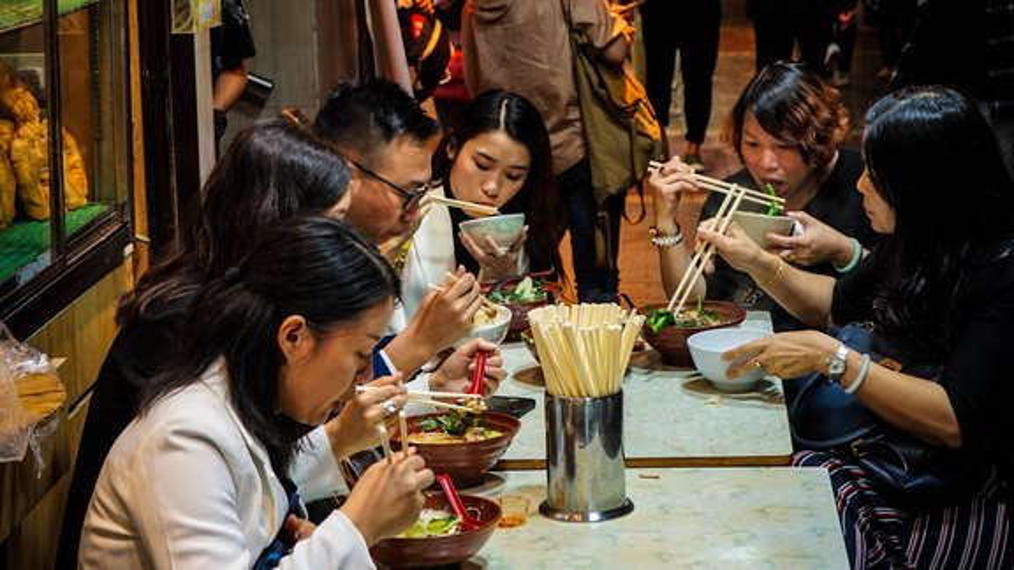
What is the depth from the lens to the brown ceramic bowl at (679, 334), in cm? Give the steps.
Edges: (642, 327), (742, 322)
Physical size parallel to the image plane ≈ 25.5 cm
Size in pixels = √((742 - 642)² + (327 - 322)²) = 100 px
Focal length ≈ 1570 px
Distance = focal length · physical size / size in pixels = 1570 · 25.5 / 100 = 400.4 cm
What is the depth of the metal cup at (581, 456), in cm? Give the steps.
Edges: (586, 397), (586, 522)
Physical size parallel to the image plane ≈ 23.4 cm
Size in pixels = 522 - 397 = 125 px
Distance = focal length · physical size / size in pixels = 1570 · 23.4 / 125 = 293.9 cm
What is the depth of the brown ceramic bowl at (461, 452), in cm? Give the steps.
Edges: (407, 429), (520, 429)
Physical size parallel to the image plane ≈ 22.6 cm
Size in pixels = 520 - 407 = 113 px
Distance = focal length · physical size / size in pixels = 1570 · 22.6 / 113 = 314.0 cm
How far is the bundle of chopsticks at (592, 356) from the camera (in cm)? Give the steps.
Edges: (528, 323), (644, 323)
Physical size parallel to the image plane ≈ 21.4 cm
Size in pixels = 644 - 528 = 116 px
Distance = focal length · physical size / size in pixels = 1570 · 21.4 / 116 = 289.6 cm
